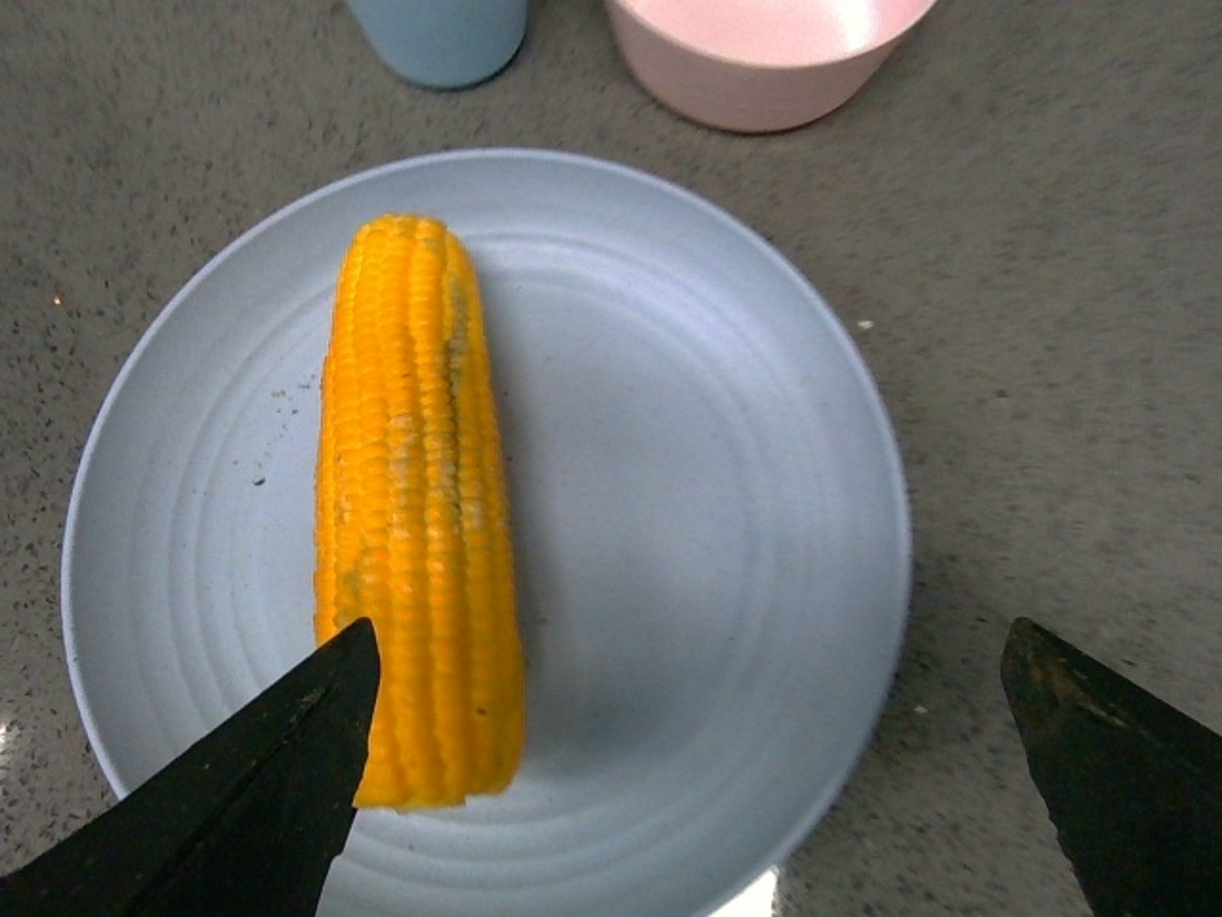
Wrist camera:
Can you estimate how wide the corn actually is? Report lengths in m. 0.047
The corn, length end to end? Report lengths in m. 0.150
